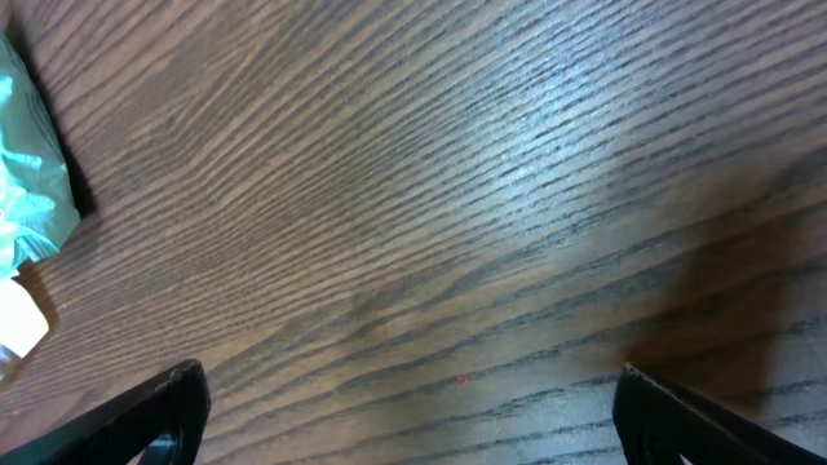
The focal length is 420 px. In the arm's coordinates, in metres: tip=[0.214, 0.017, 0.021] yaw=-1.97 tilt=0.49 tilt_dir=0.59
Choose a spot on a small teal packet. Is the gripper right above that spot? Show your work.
Small teal packet: at (39, 212)
Where the gripper would land: (453, 332)
Gap right in the picture: about -0.182 m
Gap up in the picture: about 0.027 m
Picture right, in the arm's axes = (cos(yaw), sin(yaw)) = (cos(-1.97), sin(-1.97)) = (-0.389, -0.921)
Picture up, in the arm's axes = (-sin(yaw), cos(yaw)) = (0.921, -0.389)
Move = gap right * picture right + gap up * picture up = -0.182 * (-0.389, -0.921) + 0.027 * (0.921, -0.389) = (0.096, 0.157) m
Target = tip + move = (0.214, 0.017) + (0.096, 0.157) = (0.310, 0.174) m
Distance to move = sqrt(0.096^2 + 0.157^2) = 0.184 m
Lined up (within 0.02 m)? 0.184 >= 0.02, so no
